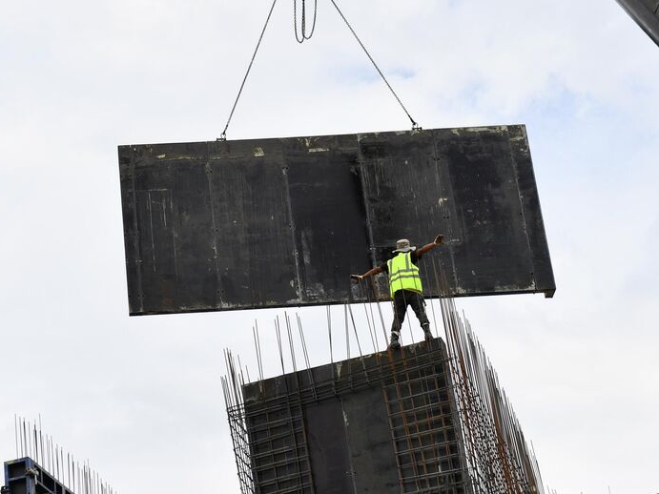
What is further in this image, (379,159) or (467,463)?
(379,159)

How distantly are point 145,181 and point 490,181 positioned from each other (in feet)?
19.9

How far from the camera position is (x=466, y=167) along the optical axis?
88.0 ft

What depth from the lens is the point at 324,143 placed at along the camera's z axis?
26958mm

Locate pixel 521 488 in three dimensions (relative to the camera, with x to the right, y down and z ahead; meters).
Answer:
(3.22, 4.07, 25.71)

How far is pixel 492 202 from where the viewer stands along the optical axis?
1049 inches

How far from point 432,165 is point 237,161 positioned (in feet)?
11.3

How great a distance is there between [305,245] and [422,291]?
331 cm

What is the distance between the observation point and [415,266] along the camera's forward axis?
77.3 feet

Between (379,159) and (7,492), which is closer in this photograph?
(7,492)

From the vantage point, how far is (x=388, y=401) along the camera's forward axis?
2262 cm

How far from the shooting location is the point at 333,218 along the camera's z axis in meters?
26.3

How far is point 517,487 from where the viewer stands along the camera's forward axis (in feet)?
82.5

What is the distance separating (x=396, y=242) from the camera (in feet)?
85.9

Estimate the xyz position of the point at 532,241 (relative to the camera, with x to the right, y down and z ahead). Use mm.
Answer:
(3516, -91, 26488)

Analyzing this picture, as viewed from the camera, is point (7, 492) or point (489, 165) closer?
point (7, 492)

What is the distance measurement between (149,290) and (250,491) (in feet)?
12.9

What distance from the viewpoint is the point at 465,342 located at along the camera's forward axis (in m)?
24.1

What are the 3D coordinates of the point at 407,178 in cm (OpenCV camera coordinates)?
(137, -120, 2666)

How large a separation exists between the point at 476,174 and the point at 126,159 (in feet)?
20.1

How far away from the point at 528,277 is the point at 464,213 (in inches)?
61.8
